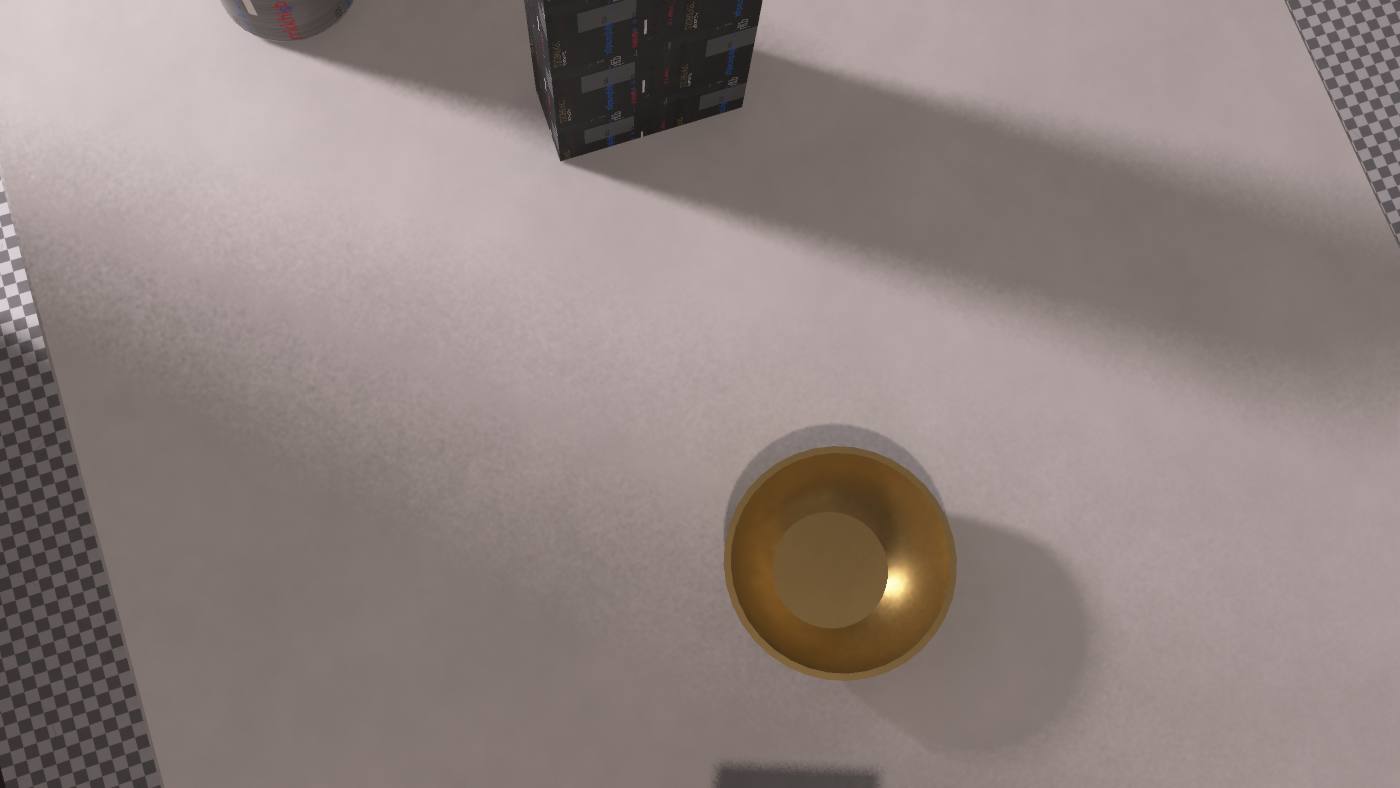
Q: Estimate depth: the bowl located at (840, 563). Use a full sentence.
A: The estimated depth of the bowl located at (840, 563) from the camera is 65.7 cm.
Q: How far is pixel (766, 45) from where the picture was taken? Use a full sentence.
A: In this image, the depth of pixel (766, 45) is roughly 71.5 cm.
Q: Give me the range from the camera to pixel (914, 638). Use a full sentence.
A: The camera sees pixel (914, 638) at a depth of 62.6 cm.
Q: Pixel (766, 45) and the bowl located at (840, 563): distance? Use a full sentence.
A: Pixel (766, 45) and the bowl located at (840, 563) are 25.2 cm apart.
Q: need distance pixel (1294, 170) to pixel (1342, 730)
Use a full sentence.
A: The distance of pixel (1294, 170) from pixel (1342, 730) is about 26.3 cm.
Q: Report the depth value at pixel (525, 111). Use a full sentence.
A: Looking through the camera, pixel (525, 111) is about 70.1 cm away.
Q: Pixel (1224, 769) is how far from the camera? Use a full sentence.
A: Pixel (1224, 769) has a depth from the camera of 64.9 cm.
